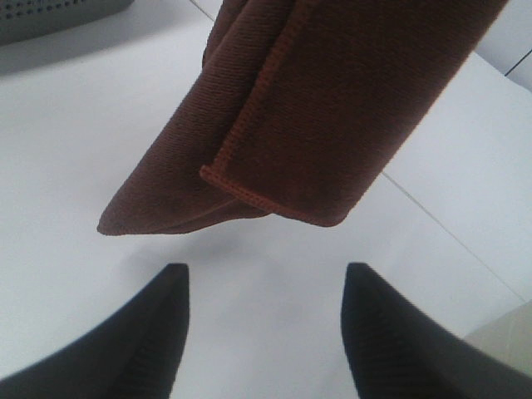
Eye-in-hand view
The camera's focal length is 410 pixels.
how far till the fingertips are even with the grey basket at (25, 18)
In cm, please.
Around 31.1 cm
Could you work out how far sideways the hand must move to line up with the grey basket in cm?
Left 21.1 cm
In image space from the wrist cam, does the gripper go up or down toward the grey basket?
Up
